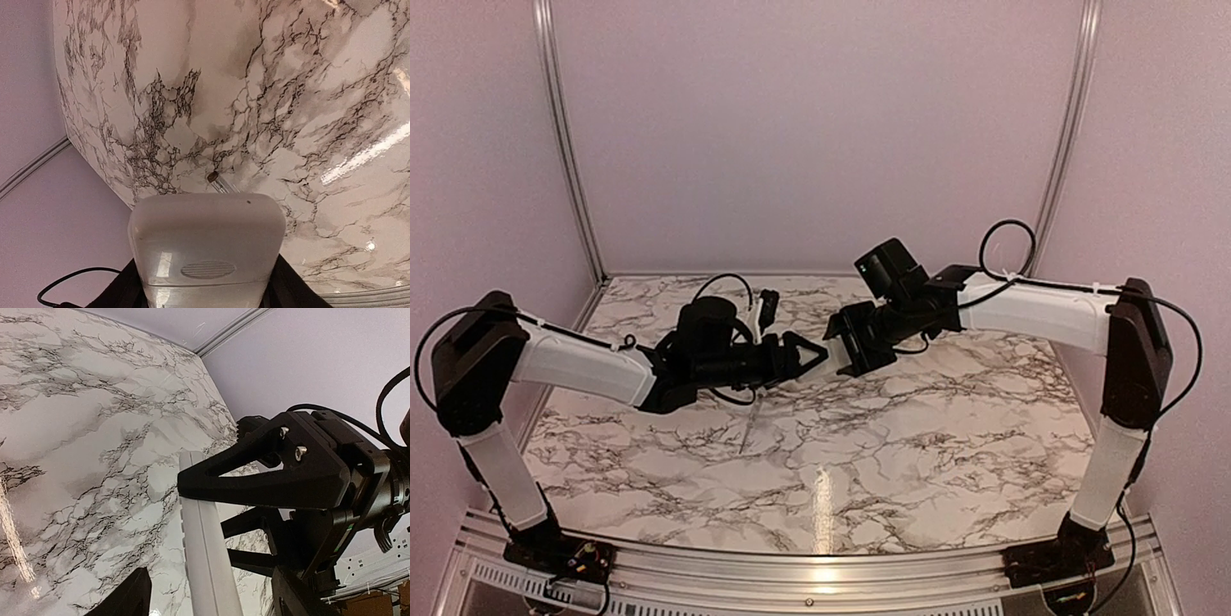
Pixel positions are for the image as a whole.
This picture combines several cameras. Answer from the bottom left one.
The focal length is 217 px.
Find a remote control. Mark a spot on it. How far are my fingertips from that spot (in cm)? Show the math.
Where the fingertips would meet: at (211, 578), depth ≈ 9.3 cm
Remote control: at (205, 551), depth ≈ 8.4 cm
Ahead = object depth - fingertip depth = 8.4 - 9.3 = -0.9 cm
Right of the fingertips ≈ -0.3 cm
Down from the fingertips ≈ -1.8 cm
Straight-line distance = √(ahead² + right² + down²) = √((-0.9)² + (-0.3)² + (-1.8)²) = 2.0 cm
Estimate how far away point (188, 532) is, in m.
0.094
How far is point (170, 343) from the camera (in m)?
0.539
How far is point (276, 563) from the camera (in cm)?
12.7
